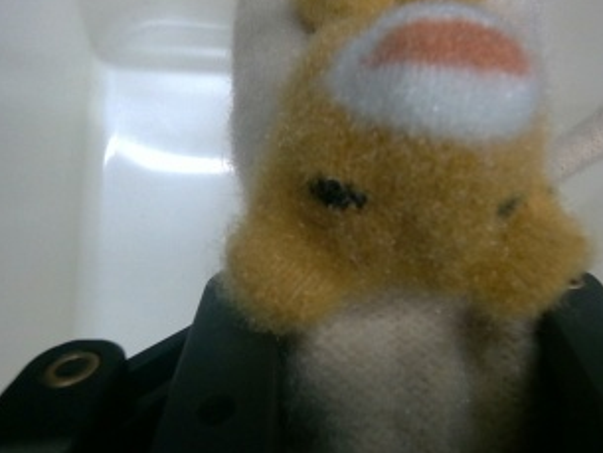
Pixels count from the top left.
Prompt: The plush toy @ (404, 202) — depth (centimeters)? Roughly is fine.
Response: I'd say 6 centimeters.

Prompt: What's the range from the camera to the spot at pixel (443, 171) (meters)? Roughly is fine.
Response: 0.06 meters.

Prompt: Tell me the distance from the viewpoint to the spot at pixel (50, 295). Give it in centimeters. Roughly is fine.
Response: It's about 17 centimeters away.

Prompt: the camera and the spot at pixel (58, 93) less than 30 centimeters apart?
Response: Yes

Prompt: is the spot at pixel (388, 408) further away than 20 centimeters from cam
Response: No

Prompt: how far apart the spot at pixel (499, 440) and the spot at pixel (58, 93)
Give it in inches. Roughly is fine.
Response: I get 7 inches.

